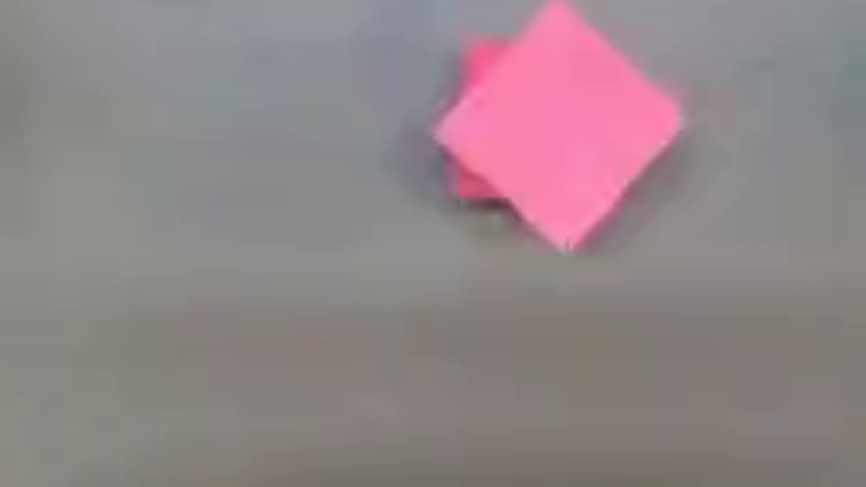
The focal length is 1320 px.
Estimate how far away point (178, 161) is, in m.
0.551
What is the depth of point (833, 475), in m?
0.576
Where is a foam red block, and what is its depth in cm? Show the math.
Pixel: (564, 124)
Opposite edges: (500, 195), (621, 56)
Apparent size = √((621 - 500)² + (195 - 56)²) = 184 px
Actual size ≈ 6.0 cm
Depth = focal length · actual size / apparent size = 1320 · 6.0 / 184 = 43.0 cm
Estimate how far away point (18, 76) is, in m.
0.545
